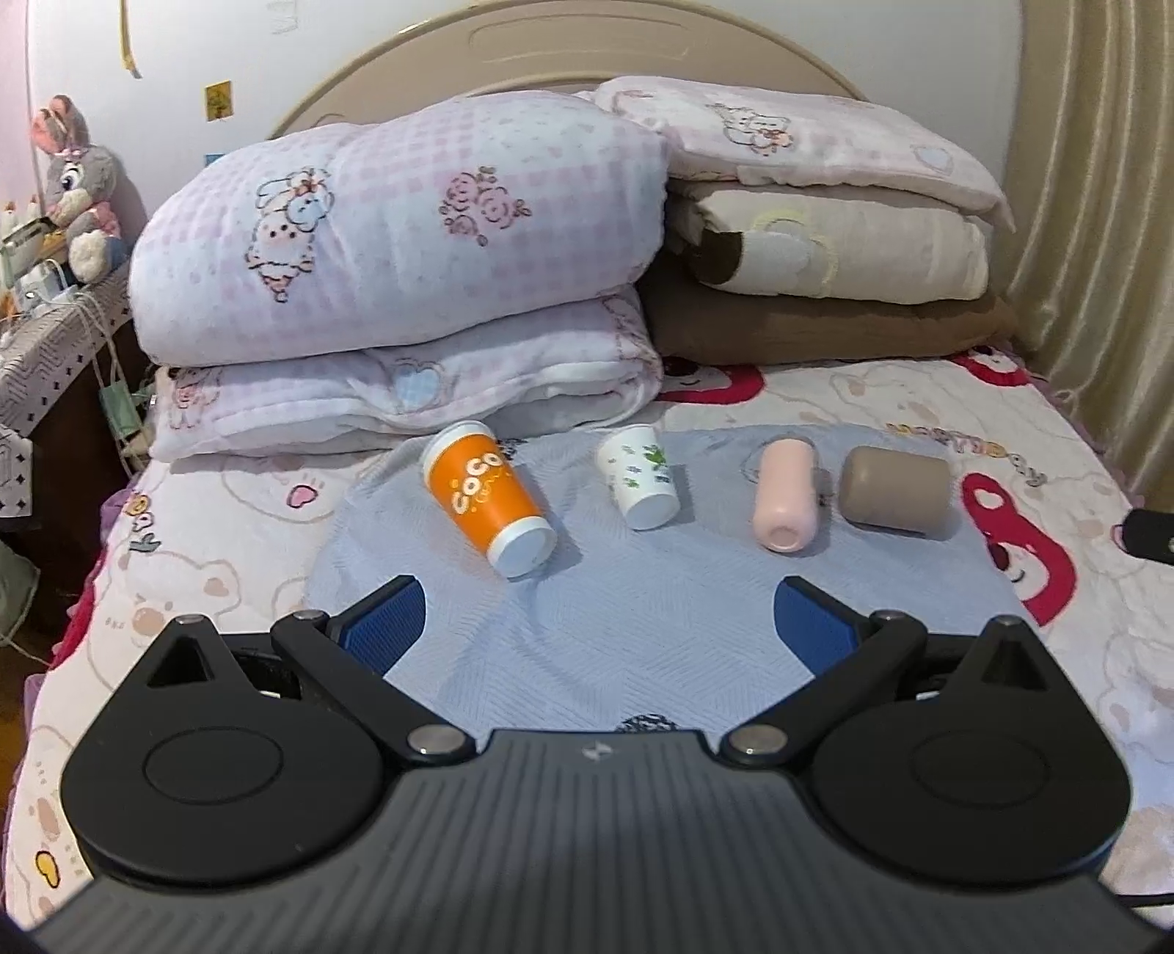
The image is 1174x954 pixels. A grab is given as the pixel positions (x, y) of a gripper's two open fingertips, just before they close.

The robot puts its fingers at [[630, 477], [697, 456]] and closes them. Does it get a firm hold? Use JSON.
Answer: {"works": false, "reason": "finger_hits_object"}

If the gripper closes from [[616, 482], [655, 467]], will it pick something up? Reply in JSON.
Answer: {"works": false, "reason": "too_narrow"}

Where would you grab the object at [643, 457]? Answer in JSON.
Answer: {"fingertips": [[597, 488], [673, 462]]}

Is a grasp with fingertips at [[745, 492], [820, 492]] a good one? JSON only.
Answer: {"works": true}

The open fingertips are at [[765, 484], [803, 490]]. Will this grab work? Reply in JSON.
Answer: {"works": false, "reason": "too_narrow"}

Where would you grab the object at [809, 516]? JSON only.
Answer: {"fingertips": [[744, 495], [821, 505]]}

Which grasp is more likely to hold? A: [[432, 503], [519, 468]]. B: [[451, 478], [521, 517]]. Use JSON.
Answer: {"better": "A", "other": "too_narrow"}

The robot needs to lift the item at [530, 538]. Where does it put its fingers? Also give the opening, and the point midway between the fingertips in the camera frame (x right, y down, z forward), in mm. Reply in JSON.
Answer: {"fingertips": [[441, 517], [525, 472]], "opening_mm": 89, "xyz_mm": [-97, 37, 481]}

